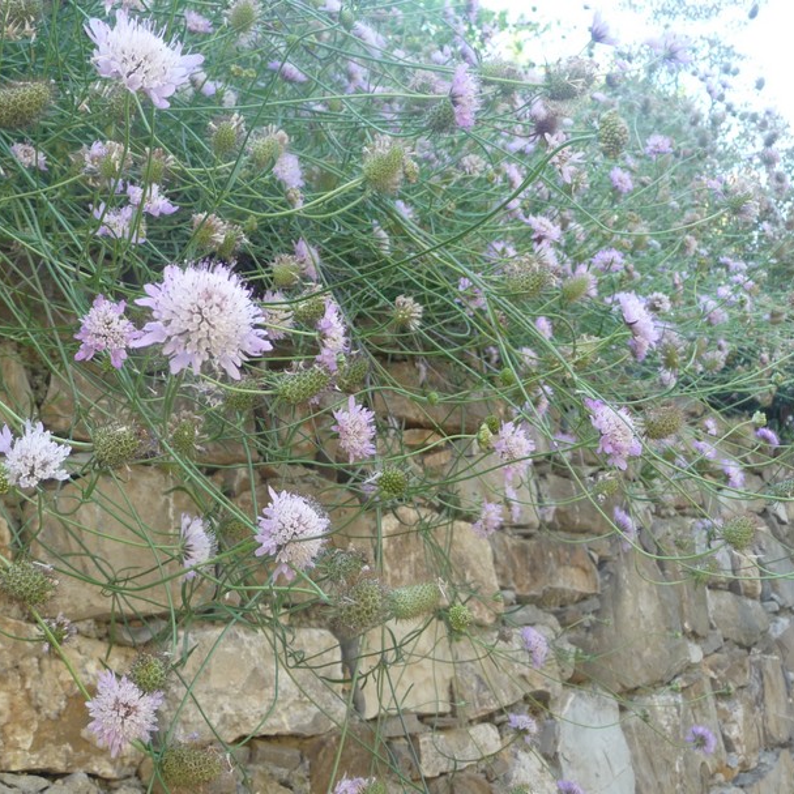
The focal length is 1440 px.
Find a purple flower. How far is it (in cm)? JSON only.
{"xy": [203, 319], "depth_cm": 39.7}
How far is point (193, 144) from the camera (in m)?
0.522
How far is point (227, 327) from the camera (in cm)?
39.7
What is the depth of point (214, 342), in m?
0.398
